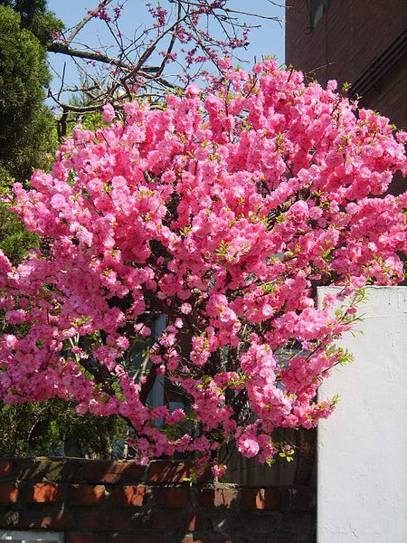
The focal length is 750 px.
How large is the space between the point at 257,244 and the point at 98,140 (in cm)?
128

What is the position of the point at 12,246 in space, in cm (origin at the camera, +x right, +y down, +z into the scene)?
(-166, -22, 656)

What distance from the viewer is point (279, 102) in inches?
211

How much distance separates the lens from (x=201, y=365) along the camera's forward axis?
14.3 feet

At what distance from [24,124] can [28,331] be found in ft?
8.00

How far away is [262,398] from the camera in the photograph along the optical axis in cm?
405

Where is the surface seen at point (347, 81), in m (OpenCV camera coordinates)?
(1.84, -2.42, 9.59)

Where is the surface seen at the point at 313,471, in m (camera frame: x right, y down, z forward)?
(0.66, 1.19, 4.48)

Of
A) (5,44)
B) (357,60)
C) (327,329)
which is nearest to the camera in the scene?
(327,329)

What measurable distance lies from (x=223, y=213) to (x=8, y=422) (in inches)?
124

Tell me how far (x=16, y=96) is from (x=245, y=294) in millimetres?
4061

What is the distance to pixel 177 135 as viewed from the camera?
4.89 metres

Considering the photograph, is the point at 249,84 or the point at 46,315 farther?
the point at 249,84

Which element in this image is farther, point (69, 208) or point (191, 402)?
point (191, 402)

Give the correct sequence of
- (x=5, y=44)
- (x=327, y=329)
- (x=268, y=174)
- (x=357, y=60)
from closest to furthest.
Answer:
(x=327, y=329) < (x=268, y=174) < (x=5, y=44) < (x=357, y=60)

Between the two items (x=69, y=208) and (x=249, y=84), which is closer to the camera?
(x=69, y=208)

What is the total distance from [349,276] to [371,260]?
25cm

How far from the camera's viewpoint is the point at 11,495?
420cm

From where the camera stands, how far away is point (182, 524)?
13.8ft

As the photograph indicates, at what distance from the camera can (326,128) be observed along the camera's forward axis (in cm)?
506

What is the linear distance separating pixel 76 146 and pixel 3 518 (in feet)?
7.38

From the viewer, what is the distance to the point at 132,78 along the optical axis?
329 inches

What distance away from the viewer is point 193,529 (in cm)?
419
